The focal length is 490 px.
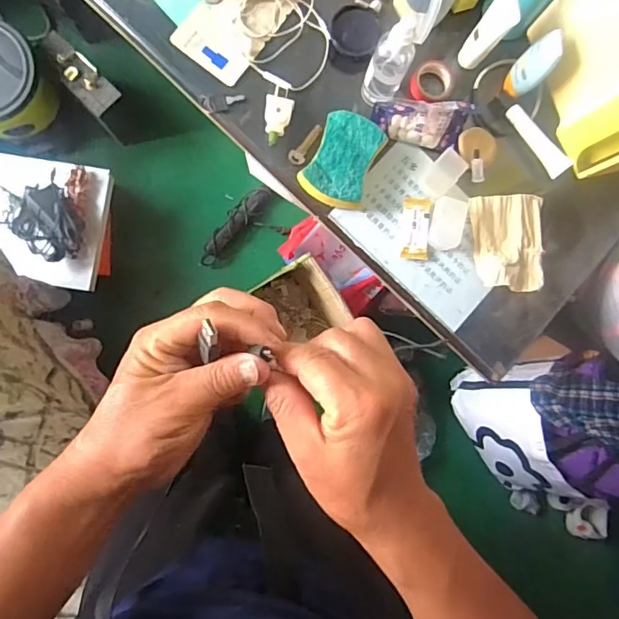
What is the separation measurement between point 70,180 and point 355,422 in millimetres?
1101

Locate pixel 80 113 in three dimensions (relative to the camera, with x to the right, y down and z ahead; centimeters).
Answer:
(-57.7, -49.9, 127.2)

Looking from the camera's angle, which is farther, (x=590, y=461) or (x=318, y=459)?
(x=590, y=461)

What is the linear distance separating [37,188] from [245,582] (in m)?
1.053

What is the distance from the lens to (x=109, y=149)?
1.328 m

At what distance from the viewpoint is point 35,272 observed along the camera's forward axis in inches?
45.83

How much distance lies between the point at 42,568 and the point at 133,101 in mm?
1269

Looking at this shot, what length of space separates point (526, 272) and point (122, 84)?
1.169m

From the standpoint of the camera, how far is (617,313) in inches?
25.26

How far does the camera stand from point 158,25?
571 mm

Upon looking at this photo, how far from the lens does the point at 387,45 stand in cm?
46.9

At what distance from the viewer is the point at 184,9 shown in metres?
0.565

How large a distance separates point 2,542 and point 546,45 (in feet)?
2.075

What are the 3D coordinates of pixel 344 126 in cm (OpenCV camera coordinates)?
(4.1, -21.0, 54.9)

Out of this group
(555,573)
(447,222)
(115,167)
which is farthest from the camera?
(555,573)

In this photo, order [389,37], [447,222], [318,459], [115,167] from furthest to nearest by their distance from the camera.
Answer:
1. [115,167]
2. [447,222]
3. [389,37]
4. [318,459]

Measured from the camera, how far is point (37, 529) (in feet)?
0.941

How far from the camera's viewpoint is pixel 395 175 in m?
0.585

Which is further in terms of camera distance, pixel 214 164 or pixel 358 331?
pixel 214 164

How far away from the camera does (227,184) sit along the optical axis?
4.447ft

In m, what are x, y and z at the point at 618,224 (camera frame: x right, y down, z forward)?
(0.432, -0.118, 0.640)

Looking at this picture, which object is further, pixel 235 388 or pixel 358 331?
pixel 358 331

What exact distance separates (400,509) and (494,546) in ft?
5.608
